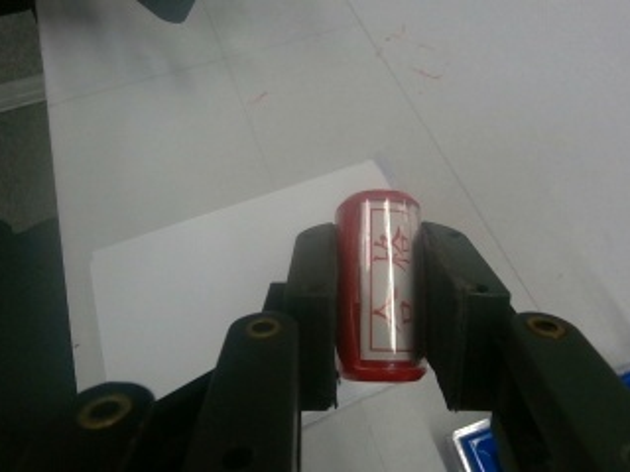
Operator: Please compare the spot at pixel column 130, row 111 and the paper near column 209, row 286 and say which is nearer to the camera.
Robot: the paper near column 209, row 286
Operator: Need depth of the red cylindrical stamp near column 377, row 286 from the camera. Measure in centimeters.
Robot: 8.9 centimeters
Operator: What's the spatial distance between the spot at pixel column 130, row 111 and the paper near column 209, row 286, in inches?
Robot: 4.8 inches
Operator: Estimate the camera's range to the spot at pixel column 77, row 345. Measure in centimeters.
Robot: 19.1 centimeters
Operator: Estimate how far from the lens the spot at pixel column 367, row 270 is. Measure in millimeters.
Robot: 91 millimeters
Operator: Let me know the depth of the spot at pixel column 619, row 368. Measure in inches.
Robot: 6.9 inches
